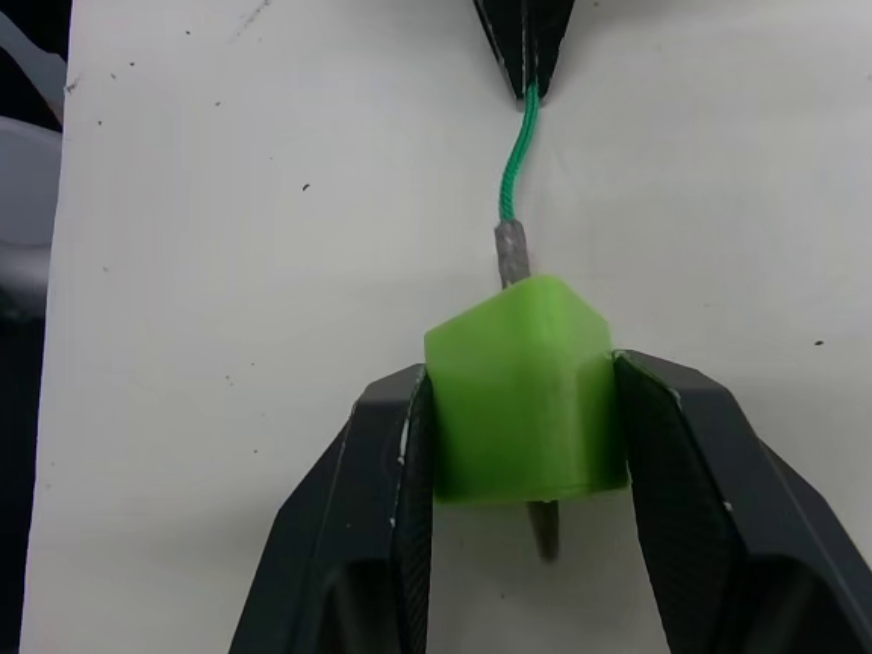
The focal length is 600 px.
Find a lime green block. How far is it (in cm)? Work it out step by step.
Position in the image: (520, 368)
Edges: (516, 283), (531, 499)
Size in the image = sqrt((531 - 516)^2 + (499 - 283)^2) = 217 px
Physical size ≈ 2.9 cm
Depth = focal length * physical size / size in the image = 600 * 2.9 / 217 = 8.0 cm
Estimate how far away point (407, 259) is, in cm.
11.0
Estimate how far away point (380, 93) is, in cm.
12.3
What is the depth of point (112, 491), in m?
0.102
